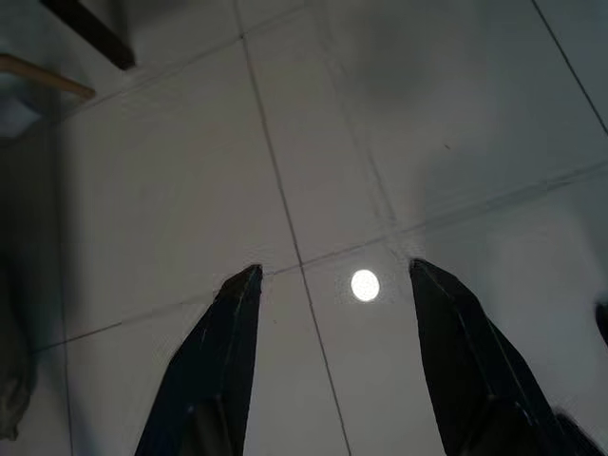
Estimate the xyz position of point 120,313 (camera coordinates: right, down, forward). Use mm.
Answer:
(-376, 175, 776)

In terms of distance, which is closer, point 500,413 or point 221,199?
point 500,413

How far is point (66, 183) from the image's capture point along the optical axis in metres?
0.87

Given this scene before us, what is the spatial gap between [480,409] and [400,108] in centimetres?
75.7

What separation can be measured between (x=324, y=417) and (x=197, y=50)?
79.1 cm

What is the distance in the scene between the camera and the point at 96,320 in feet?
2.58

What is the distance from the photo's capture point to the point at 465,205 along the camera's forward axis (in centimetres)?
66.8

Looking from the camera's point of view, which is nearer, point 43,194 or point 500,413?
point 500,413

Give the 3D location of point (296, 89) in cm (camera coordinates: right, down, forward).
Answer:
(-2.1, -27.8, 78.9)

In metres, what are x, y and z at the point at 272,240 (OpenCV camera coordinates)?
(-0.066, 0.028, 0.733)

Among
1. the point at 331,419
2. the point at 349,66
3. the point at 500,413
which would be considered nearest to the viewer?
the point at 500,413

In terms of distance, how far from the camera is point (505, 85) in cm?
76.6

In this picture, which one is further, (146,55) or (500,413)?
(146,55)

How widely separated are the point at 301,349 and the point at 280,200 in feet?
0.90

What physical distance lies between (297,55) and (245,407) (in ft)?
2.69

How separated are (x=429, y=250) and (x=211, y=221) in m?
0.42

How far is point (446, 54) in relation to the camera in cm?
78.9

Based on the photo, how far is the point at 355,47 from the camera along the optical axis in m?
0.79

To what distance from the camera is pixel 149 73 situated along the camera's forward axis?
2.894 feet

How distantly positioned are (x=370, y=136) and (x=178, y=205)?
41.2cm

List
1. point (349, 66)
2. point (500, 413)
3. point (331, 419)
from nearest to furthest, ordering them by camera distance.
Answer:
point (500, 413)
point (331, 419)
point (349, 66)

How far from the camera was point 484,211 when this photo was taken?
659 millimetres

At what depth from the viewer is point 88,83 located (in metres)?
0.93
